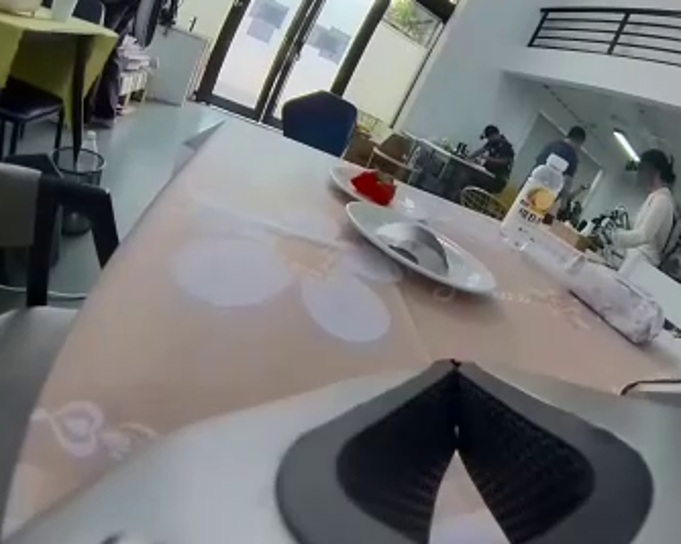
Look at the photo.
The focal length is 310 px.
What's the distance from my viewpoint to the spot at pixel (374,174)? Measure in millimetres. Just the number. 394
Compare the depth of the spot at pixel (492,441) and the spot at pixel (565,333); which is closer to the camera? spot at pixel (492,441)
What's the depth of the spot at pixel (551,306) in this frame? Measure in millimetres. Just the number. 326
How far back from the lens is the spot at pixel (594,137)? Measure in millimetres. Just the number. 3602
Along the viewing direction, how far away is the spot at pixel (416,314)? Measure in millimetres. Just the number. 222
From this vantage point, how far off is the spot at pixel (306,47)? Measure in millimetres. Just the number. 3356
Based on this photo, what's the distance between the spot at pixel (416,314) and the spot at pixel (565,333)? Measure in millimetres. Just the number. 193
